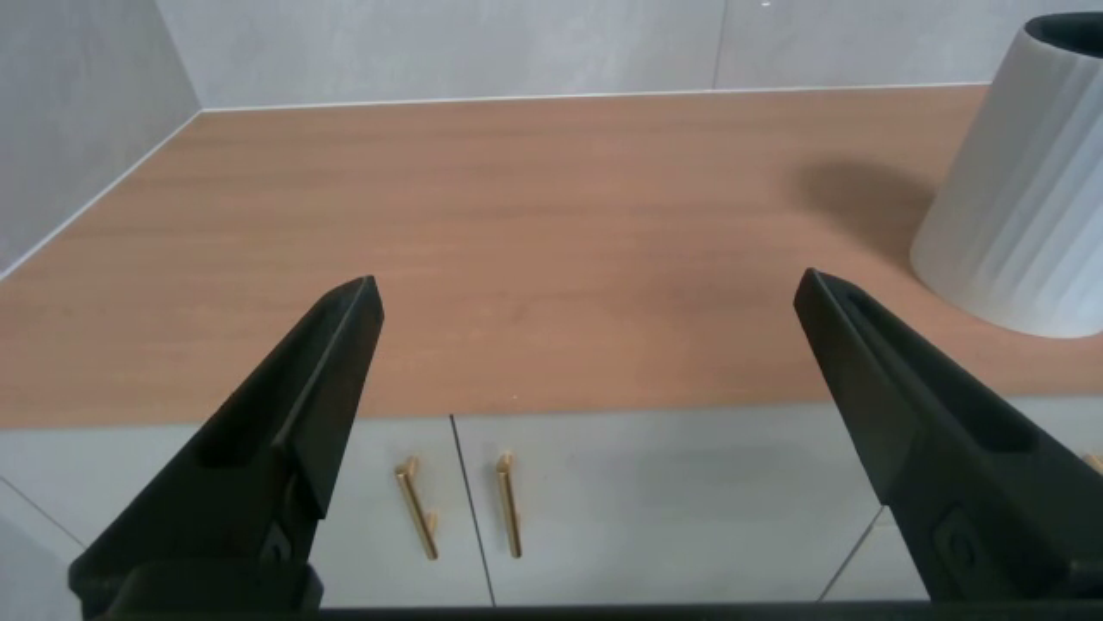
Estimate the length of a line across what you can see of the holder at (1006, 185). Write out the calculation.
Actual span: about 20.6 cm
Endpoints: (1006, 52), (1006, 328)
Span in the image = 328 - 52 = 276 px
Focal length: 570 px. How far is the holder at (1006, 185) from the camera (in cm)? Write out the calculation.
Distance = focal length * actual span / span in the image = 570 * 20.6 / 276 = 42.5 cm
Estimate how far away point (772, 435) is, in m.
0.432
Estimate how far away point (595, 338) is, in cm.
44.5
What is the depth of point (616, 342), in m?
0.443
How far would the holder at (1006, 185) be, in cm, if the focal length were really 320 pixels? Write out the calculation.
Distance = focal length * actual span / span in the image = 320 * 20.6 / 276 = 23.9 cm
